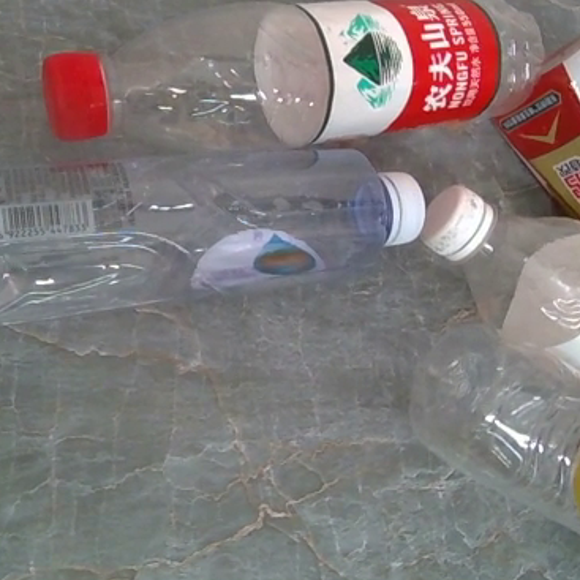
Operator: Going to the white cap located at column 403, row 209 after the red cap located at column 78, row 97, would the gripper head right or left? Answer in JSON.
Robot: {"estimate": "right"}
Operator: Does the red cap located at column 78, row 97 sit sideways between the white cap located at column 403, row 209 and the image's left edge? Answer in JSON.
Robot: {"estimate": "yes"}
